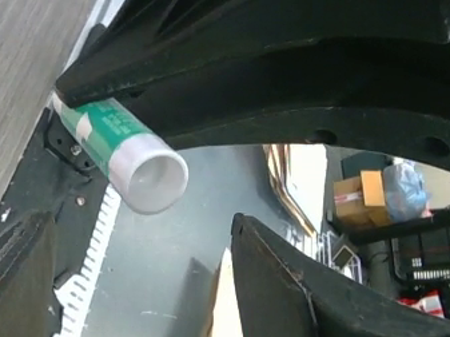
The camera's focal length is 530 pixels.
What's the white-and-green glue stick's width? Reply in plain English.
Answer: About 1.7 cm across.
